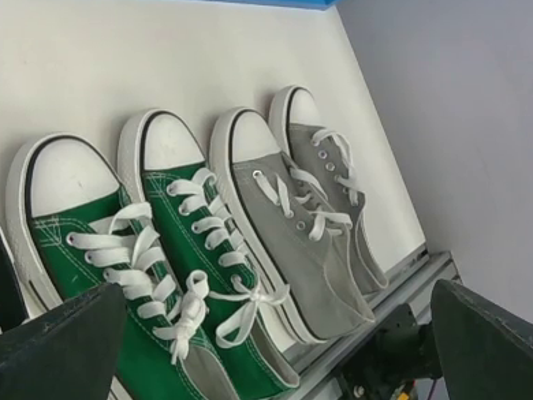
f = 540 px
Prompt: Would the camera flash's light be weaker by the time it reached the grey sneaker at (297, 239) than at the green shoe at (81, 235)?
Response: Yes

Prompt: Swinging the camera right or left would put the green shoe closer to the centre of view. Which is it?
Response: Left

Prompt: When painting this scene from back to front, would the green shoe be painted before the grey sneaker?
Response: No

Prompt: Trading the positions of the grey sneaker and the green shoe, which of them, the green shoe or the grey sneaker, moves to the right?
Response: The green shoe

